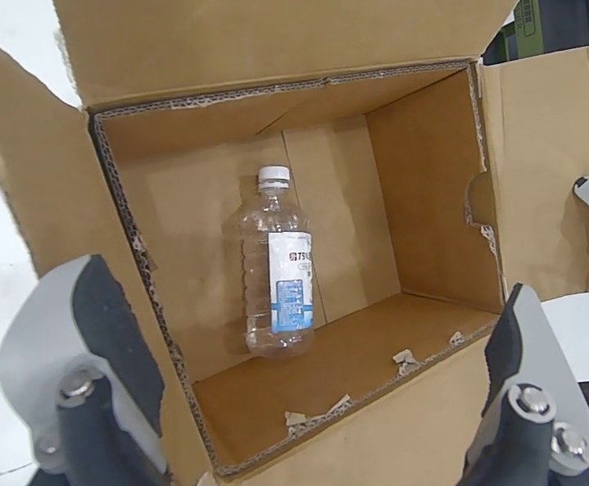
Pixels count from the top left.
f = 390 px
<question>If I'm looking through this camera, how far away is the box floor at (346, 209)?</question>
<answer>46.6cm.</answer>
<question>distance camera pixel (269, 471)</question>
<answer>24.7cm.</answer>
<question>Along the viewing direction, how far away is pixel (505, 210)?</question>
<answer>34.7cm.</answer>
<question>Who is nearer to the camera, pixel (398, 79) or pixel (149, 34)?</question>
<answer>Pixel (149, 34).</answer>
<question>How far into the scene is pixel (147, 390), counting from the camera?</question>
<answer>9.9cm.</answer>
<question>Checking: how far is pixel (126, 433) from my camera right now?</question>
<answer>7.5cm.</answer>
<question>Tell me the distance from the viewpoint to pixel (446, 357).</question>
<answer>32.1cm.</answer>
